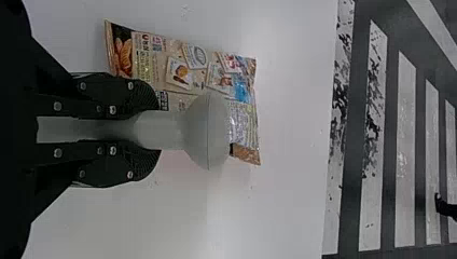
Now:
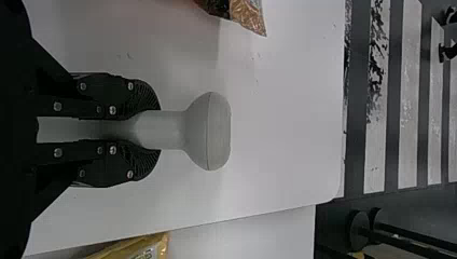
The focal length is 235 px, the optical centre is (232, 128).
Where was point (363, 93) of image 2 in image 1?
[360, 149]
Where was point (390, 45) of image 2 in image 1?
[386, 105]
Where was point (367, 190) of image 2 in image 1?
[362, 247]
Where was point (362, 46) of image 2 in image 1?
[359, 105]
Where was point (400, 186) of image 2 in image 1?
[397, 244]
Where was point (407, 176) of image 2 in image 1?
[405, 234]
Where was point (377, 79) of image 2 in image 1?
[374, 135]
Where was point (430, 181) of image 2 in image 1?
[429, 241]
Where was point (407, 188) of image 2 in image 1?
[405, 247]
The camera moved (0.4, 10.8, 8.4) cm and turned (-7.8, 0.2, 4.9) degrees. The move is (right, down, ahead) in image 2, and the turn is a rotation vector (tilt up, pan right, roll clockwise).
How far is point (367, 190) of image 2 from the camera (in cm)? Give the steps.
Same point in image 1: (362, 247)
Lens distortion: small
Without the rotation = (362, 247) rotated by (7.8, -0.2, -4.9) degrees = (362, 198)
Parallax in y = 198 - 190 = 8 px, too small to triangulate
Depth by eye ≈ 204.9 cm
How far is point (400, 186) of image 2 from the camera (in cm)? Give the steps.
Same point in image 1: (397, 244)
Lens distortion: small
Without the rotation = (397, 244) rotated by (7.8, -0.2, -4.9) degrees = (395, 193)
Parallax in y = 193 - 186 = 7 px, too small to triangulate
Depth by eye ≈ 246.7 cm
